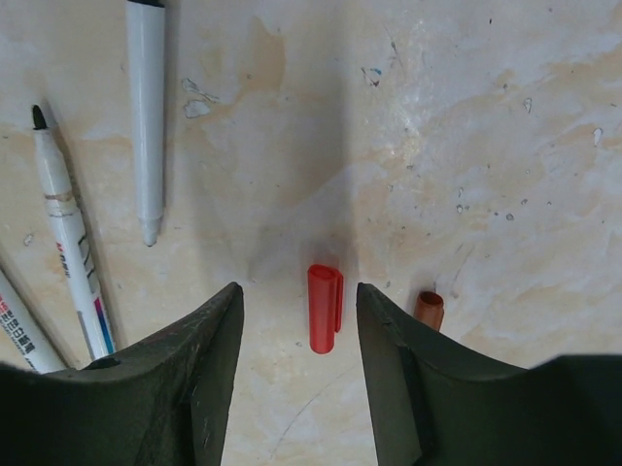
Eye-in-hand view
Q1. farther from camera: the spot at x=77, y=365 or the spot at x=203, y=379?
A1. the spot at x=77, y=365

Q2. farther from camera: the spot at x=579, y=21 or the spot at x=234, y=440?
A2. the spot at x=234, y=440

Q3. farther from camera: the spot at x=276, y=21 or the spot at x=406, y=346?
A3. the spot at x=276, y=21

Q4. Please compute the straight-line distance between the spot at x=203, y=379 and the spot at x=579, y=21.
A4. 0.149 m

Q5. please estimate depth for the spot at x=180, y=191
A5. 0.137 m

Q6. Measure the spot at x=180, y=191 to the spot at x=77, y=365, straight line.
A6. 0.107 m

